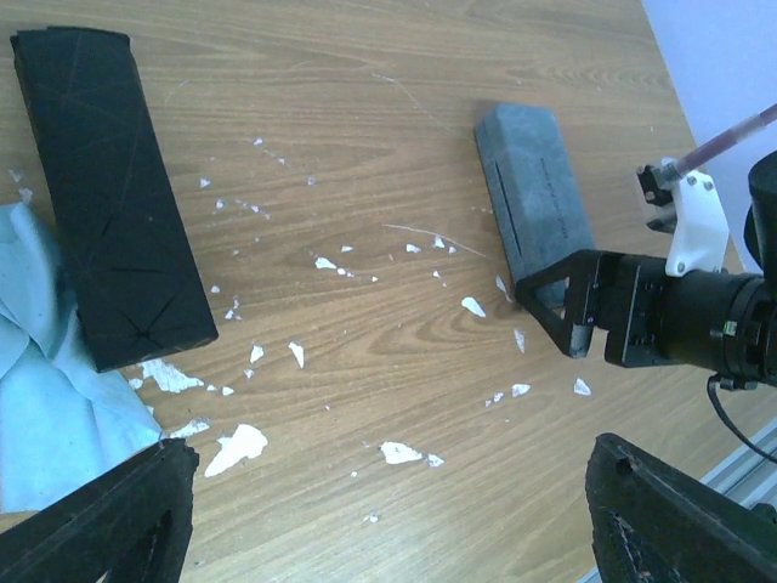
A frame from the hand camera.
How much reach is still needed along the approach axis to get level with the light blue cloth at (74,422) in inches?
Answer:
3.8 in forward.
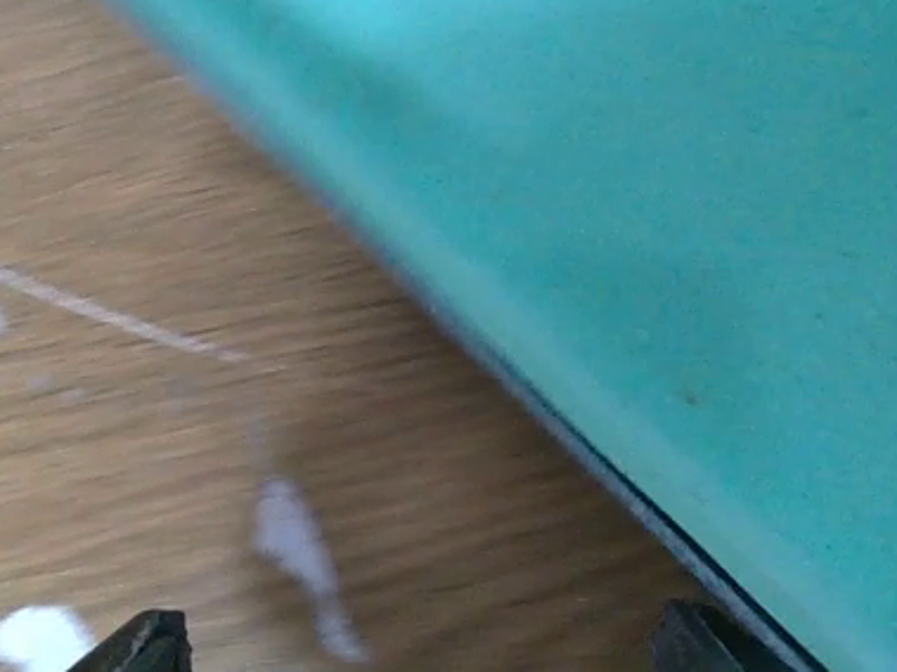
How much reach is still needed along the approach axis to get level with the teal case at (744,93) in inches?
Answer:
1.1 in forward.
